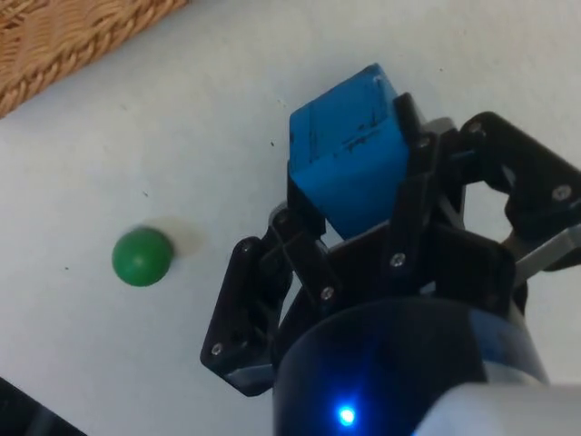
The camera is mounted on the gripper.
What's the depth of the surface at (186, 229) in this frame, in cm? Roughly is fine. The depth is 43 cm.
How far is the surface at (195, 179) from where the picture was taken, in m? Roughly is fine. Looks like 0.40 m.
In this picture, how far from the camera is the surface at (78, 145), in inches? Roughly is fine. I'd say 15 in.
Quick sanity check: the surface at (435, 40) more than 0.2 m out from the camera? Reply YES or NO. YES
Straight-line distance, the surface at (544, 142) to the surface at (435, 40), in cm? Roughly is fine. I get 10 cm.
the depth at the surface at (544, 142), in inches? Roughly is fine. 14 in or so.
